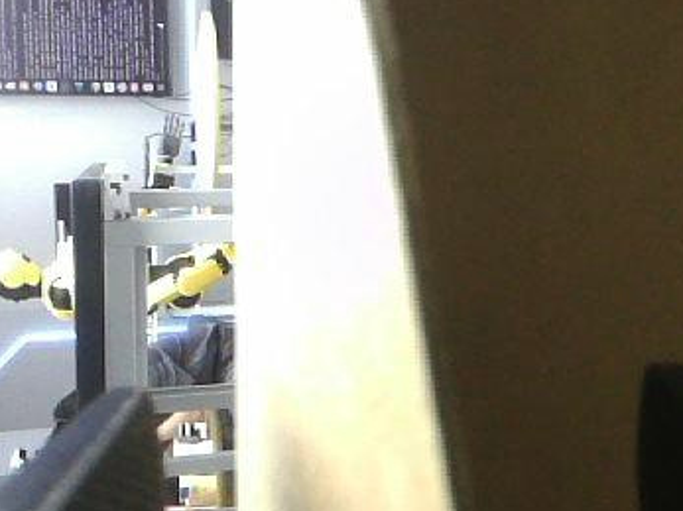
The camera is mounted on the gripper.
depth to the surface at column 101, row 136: 13.2 feet.
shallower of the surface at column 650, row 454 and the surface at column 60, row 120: The surface at column 650, row 454.
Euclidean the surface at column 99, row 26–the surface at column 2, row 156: 2.1 feet.
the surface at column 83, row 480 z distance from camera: 0.3 feet.
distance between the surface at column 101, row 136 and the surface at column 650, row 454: 13.3 feet.
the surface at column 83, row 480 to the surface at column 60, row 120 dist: 13.3 feet.
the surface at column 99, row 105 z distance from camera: 13.1 feet.
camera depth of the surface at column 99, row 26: 12.8 feet.
